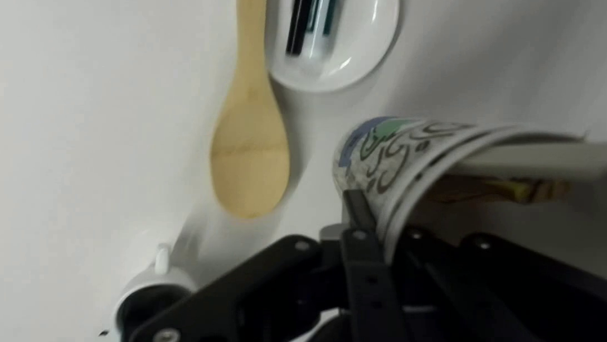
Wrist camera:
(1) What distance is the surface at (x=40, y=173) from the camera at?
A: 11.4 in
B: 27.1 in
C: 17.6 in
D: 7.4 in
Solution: A
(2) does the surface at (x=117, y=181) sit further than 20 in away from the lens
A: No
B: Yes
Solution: A
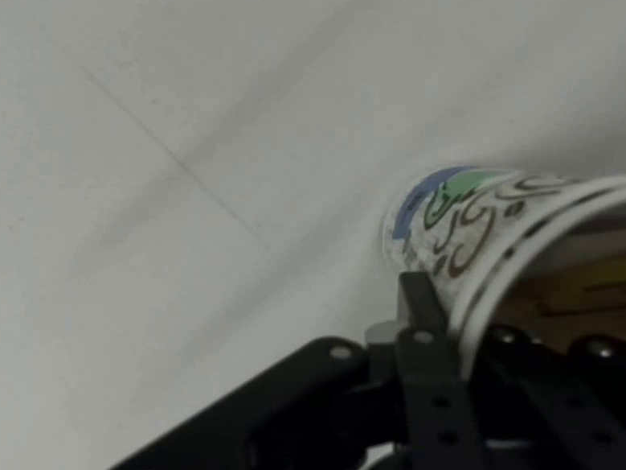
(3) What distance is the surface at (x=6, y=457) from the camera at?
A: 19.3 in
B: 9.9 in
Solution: B
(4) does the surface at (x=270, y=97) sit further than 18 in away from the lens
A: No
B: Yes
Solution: A
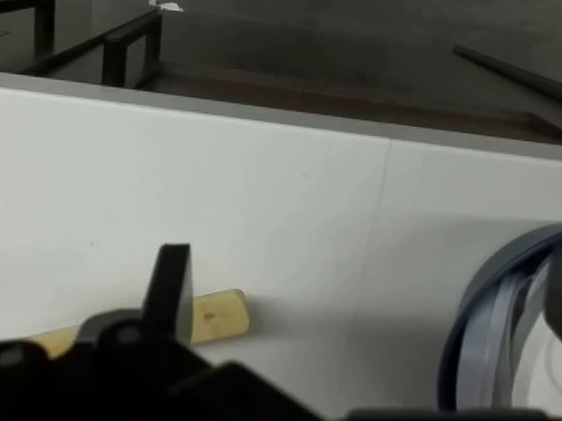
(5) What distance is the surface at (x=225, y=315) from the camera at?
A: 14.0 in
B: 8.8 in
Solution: A
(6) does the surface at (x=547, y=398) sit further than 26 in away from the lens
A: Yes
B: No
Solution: B
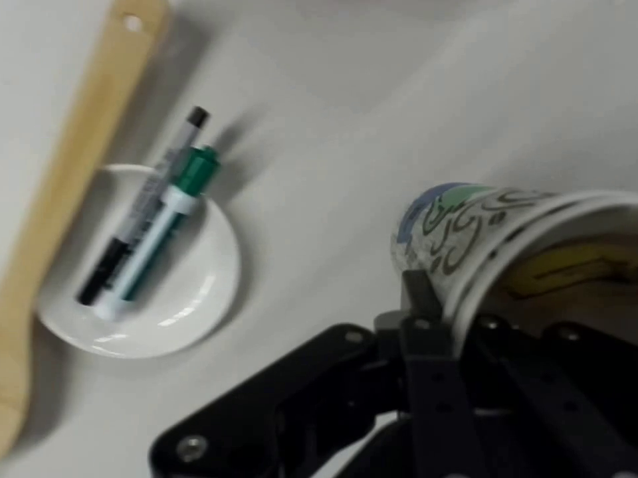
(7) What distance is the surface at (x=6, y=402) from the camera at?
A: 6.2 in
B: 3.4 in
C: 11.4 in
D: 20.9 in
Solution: C
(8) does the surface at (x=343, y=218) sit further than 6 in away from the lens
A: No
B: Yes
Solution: B
